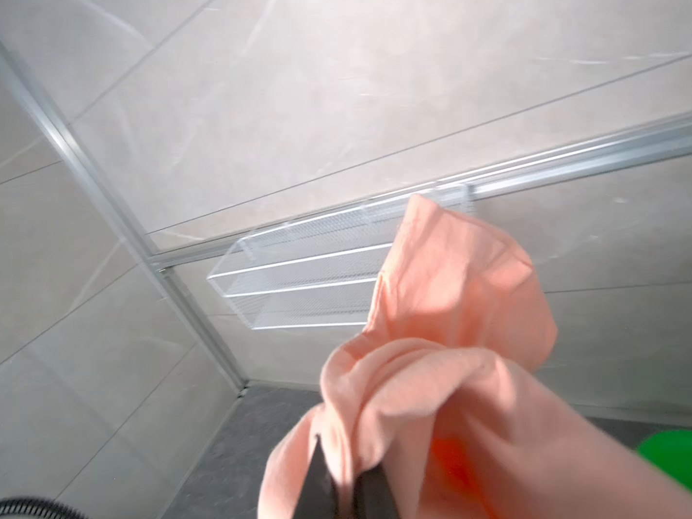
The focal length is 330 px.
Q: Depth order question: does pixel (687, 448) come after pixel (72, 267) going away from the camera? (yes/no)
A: No
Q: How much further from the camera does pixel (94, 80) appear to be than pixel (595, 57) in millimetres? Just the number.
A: 271
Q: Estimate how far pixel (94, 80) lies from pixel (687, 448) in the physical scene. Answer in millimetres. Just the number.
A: 1022
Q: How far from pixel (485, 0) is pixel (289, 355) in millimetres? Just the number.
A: 755
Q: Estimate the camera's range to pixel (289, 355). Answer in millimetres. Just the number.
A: 840
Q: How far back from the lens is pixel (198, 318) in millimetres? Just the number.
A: 899
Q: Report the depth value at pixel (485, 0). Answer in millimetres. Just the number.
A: 335
